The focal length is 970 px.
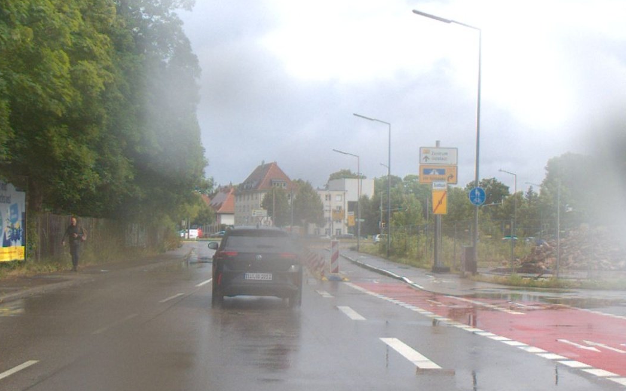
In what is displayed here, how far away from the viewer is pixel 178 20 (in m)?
49.2

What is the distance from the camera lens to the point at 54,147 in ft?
88.9

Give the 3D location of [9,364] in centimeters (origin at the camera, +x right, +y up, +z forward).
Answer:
(-339, -180, 1070)

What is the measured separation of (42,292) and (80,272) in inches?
331

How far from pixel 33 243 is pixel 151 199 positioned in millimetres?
14485

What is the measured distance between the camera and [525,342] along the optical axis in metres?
13.3

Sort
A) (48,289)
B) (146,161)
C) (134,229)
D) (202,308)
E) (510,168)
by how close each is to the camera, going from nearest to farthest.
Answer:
(202,308)
(48,289)
(510,168)
(146,161)
(134,229)

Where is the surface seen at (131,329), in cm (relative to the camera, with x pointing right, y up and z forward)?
(-272, -191, 1440)

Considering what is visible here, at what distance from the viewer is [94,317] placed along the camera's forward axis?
16387mm

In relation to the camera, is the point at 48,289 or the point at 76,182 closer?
the point at 48,289

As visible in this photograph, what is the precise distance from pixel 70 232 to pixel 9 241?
3.71 metres

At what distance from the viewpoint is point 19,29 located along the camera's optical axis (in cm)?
1815

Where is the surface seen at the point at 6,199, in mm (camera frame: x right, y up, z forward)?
(-9602, -119, 30191)

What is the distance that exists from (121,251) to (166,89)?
8.95 meters

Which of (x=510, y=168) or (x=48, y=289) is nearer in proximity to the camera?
(x=48, y=289)

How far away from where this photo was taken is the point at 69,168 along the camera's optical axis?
2817cm

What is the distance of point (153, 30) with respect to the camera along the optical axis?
48206mm

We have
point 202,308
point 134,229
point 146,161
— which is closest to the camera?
point 202,308

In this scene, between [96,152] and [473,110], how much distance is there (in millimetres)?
16947

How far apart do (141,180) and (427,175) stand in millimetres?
15029

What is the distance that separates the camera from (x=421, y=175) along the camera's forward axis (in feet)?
132

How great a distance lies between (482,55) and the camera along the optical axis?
33697mm

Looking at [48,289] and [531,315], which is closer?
[531,315]
